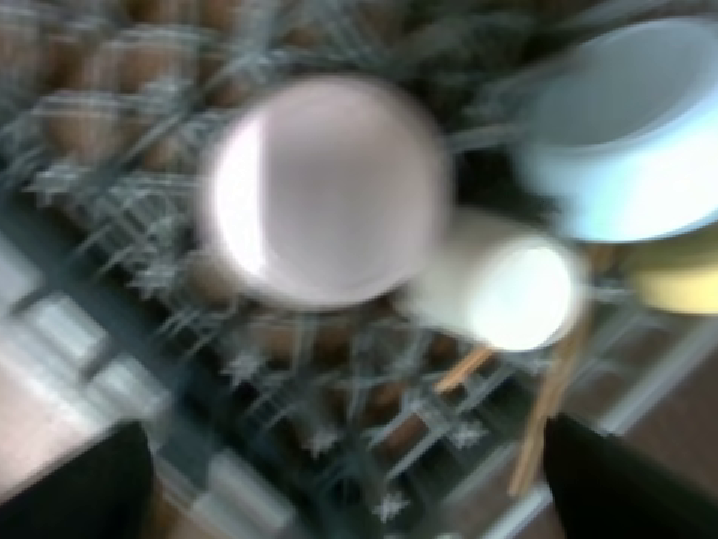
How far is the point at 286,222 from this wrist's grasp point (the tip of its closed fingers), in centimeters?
12.3

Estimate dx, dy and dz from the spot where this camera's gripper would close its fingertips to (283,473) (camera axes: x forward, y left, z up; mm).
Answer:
(202, 42, -92)

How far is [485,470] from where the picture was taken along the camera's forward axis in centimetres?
28.7

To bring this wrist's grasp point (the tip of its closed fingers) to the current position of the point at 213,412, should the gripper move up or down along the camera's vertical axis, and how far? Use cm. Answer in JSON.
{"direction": "down", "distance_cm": 4.8}

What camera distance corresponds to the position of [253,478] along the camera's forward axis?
260 millimetres

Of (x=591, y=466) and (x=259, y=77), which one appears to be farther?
(x=259, y=77)

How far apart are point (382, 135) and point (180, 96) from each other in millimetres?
125

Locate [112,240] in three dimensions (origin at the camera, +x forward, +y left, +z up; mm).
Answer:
(260, 135, 16)

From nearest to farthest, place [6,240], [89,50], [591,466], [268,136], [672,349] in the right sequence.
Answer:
[591,466] < [268,136] < [6,240] < [89,50] < [672,349]

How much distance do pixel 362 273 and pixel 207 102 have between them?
136mm

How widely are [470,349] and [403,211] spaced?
146 millimetres

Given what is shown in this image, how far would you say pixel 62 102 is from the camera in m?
0.248

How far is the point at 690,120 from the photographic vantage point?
206 mm

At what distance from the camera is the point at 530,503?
10.08 inches

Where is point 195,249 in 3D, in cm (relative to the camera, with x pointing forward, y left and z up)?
(27.1, 9.3, 1.1)

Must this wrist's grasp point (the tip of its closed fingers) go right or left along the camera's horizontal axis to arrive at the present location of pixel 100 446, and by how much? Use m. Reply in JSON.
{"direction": "left", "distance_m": 0.038}

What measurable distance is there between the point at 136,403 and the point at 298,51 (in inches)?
7.89

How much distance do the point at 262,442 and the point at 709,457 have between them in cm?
38.0

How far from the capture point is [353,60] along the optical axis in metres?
0.276

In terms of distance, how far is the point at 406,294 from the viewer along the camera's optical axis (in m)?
0.274

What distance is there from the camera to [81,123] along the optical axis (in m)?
0.252

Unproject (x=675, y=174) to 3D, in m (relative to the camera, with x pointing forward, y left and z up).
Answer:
(0.216, -0.138, 0.041)

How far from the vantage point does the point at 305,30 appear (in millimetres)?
269

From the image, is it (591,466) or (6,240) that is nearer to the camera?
(591,466)

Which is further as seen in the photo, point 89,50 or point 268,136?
point 89,50

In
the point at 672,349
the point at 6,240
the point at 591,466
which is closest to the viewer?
the point at 591,466

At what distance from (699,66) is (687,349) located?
0.477 feet
